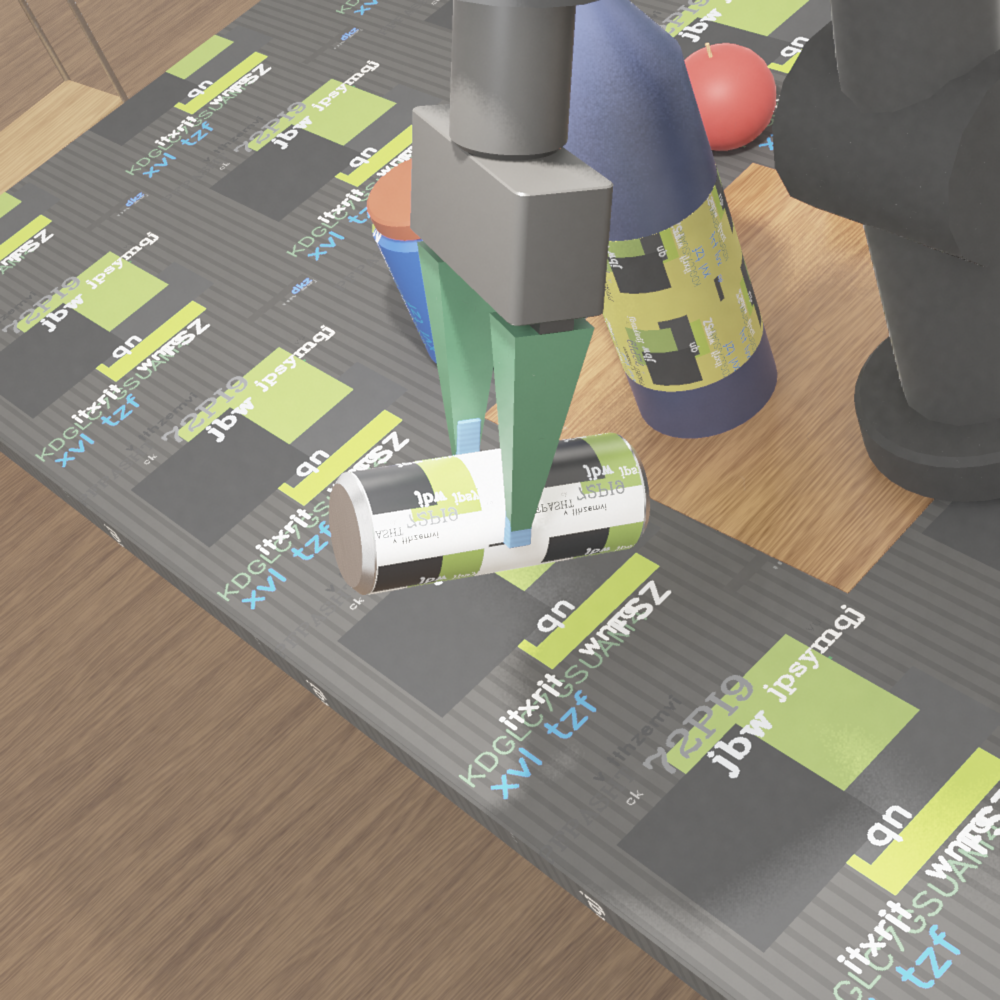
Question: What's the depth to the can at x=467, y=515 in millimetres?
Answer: 779 mm

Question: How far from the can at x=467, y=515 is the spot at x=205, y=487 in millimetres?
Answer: 488 mm

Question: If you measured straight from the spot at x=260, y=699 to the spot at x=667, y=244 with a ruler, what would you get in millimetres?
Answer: 1441 mm

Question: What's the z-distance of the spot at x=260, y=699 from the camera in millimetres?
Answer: 2338 mm

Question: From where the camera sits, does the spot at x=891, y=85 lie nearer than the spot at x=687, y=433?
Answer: yes

